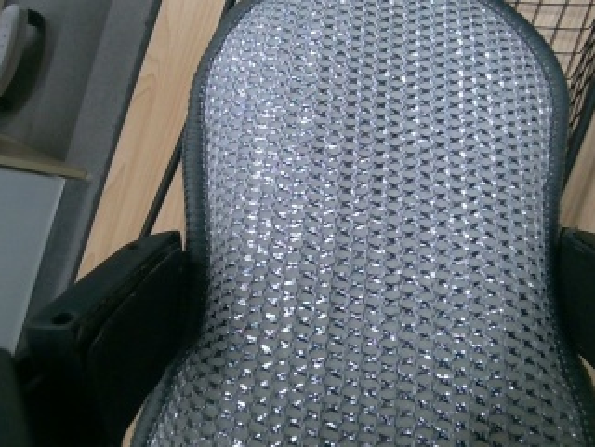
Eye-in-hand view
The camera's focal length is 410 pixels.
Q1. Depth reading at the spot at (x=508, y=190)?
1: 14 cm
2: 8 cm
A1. 2

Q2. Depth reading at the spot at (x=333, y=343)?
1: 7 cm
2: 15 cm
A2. 1

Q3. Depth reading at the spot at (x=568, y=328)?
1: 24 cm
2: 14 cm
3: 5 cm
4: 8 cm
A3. 4

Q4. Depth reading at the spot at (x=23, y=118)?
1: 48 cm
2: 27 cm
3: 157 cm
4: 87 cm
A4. 3

